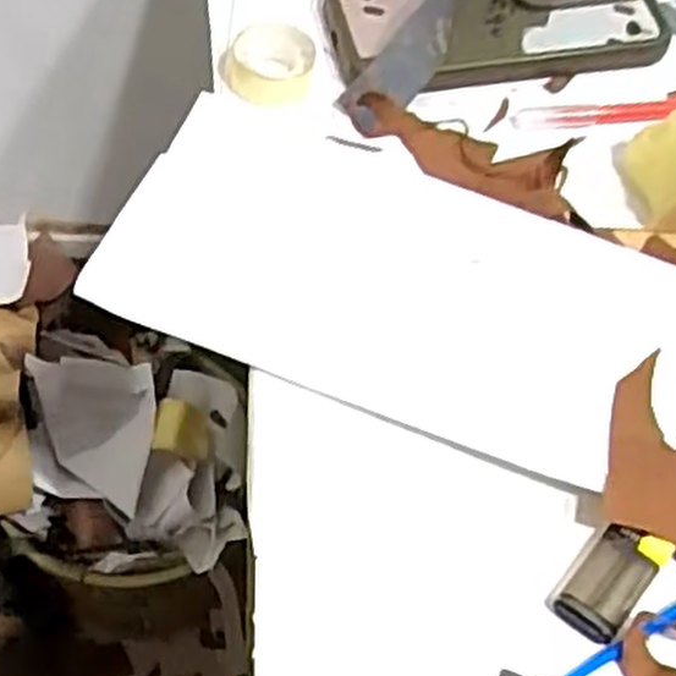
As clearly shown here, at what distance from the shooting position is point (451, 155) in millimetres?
474

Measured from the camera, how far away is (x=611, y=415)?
0.39 metres

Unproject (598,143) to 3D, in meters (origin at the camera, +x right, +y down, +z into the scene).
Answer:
(0.119, -0.088, 0.487)

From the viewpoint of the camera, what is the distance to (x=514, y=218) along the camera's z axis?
44.1cm

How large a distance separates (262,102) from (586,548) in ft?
0.83

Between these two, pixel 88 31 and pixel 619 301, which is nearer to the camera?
pixel 619 301

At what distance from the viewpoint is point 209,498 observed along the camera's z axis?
823mm

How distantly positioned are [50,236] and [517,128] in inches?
19.44

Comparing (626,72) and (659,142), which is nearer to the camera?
(659,142)

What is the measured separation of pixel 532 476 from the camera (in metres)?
0.37

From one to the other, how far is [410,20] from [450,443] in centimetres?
23.2

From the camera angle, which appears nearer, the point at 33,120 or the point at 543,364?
the point at 543,364

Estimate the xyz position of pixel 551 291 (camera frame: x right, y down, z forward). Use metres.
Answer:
(0.086, -0.017, 0.417)

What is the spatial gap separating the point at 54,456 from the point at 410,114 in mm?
464

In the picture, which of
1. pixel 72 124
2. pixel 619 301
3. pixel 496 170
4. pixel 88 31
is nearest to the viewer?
pixel 619 301

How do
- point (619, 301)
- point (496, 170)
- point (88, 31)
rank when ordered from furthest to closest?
point (88, 31) → point (496, 170) → point (619, 301)

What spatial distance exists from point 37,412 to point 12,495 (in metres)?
0.07

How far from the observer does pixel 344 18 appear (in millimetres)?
522

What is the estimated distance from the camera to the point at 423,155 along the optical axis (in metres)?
0.47

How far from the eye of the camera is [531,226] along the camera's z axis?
0.44 meters

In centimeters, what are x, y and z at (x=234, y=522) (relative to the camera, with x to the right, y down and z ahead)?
(-9.1, 16.2, 83.5)

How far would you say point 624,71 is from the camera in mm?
520

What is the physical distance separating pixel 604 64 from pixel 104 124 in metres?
0.41
